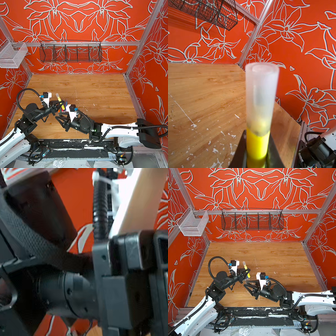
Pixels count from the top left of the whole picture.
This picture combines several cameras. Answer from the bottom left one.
Tell me how far into the scene the spot at x=103, y=303 sits, measured from the camera.
Answer:
Approximately 11.9 centimetres
checking depth order, the spot at x=144, y=262 or the spot at x=59, y=204 nearer the camera?
Answer:
The spot at x=144, y=262
How much larger is the depth of the spot at x=35, y=262 than that of the spot at x=99, y=176?
Answer:
Approximately 2.3 centimetres
In this picture, how far from the camera is the spot at x=104, y=316?
Answer:
Approximately 12.0 centimetres
What distance is the spot at x=157, y=302 from the camera at?
Answer:
Approximately 12.1 centimetres
need distance the spot at x=35, y=262 to the spot at x=59, y=204
Answer:
Approximately 5.0 centimetres
